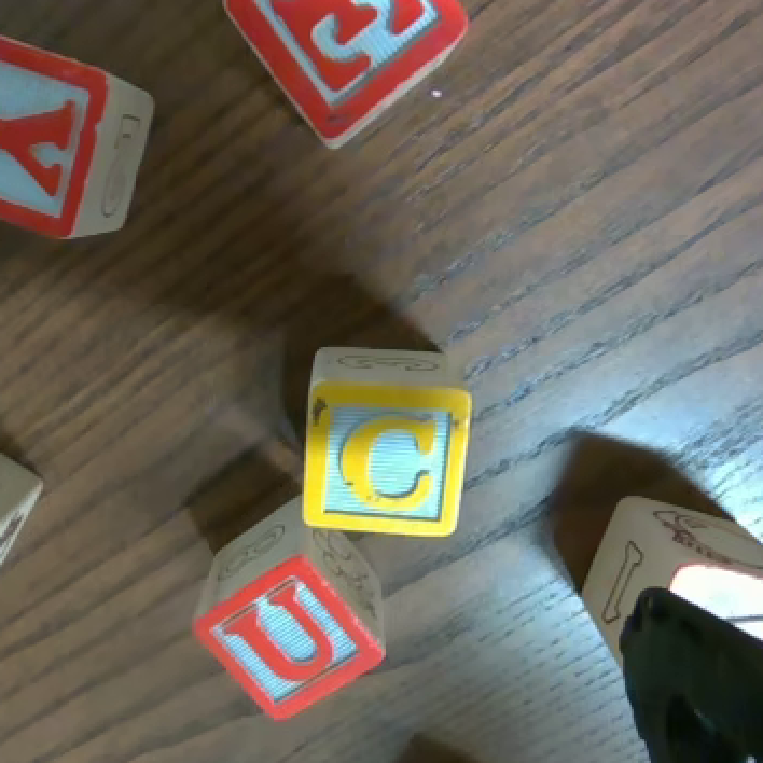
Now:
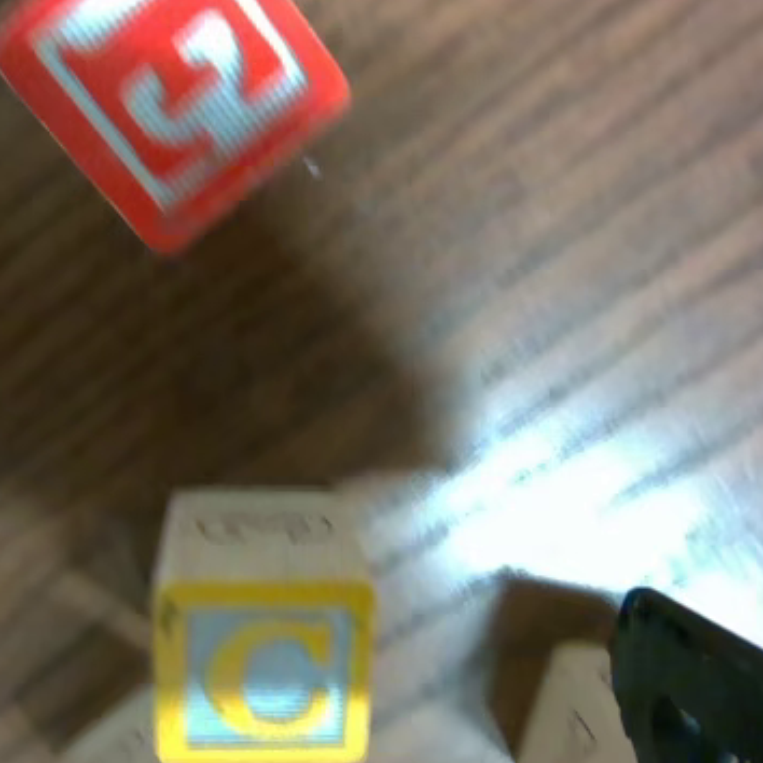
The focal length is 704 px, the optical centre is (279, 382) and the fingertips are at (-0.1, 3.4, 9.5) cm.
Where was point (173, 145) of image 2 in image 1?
[342, 63]
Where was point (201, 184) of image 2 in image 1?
[360, 91]
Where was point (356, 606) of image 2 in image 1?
[455, 411]
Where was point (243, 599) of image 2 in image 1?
[371, 399]
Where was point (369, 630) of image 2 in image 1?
[463, 433]
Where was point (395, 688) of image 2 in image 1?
[482, 519]
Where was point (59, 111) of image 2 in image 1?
[266, 38]
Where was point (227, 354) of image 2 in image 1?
[365, 236]
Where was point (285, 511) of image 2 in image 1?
[402, 358]
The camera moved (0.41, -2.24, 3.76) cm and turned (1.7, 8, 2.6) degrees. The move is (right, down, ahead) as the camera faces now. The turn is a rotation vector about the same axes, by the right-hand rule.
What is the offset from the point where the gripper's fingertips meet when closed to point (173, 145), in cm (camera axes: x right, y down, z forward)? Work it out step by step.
In image 1: (342, 63)
Lens distortion: small
Without the rotation = (342, 63) rotated by (-1.7, -8, -2.6) degrees = (229, 88)
Parallax in y = 88 - 145 = -57 px
Pixels from centre = 88 - 382 = -294 px
Depth = (focal length * move down - pixels from centre * move ahead) / parallax = (704 * (-2.24) - (-294) * 3.76) / (-57) = (-1576.96 - (-1105.44)) / (-57) = -471.52 / (-57) = 8.3 cm
Right of the camera = (x - centre x) * depth / focal length = (173 - 279) * 8.3 / 704 = -1.2 cm
Down from the camera = (y - centre y) * depth / focal length = (145 - 382) * 8.3 / 704 = -2.8 cm
Offset = (right, down, depth) - fingertips = (-1.2, -2.8, 8.3) - (-0.1, 3.4, 9.5) = (-1.1, -6.2, -1.2) cm
Is that point where the fingertips would close? no
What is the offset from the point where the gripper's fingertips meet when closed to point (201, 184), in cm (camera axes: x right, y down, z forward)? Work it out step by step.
In image 1: (360, 91)
Lens distortion: small
Without the rotation = (360, 91) rotated by (-1.7, -8, -2.6) degrees = (248, 115)
Parallax in y = 115 - 184 = -69 px
Pixels from centre = 115 - 382 = -267 px
Depth = (focal length * move down - pixels from centre * move ahead) / parallax = (704 * (-2.24) - (-267) * 3.76) / (-69) = (-1576.96 - (-1003.92)) / (-69) = -573.04 / (-69) = 8.3 cm
Right of the camera = (x - centre x) * depth / focal length = (201 - 279) * 8.3 / 704 = -0.9 cm
Down from the camera = (y - centre y) * depth / focal length = (184 - 382) * 8.3 / 704 = -2.3 cm
Offset = (right, down, depth) - fingertips = (-0.9, -2.3, 8.3) - (-0.1, 3.4, 9.5) = (-0.8, -5.7, -1.2) cm
Is that point where the fingertips would close? no
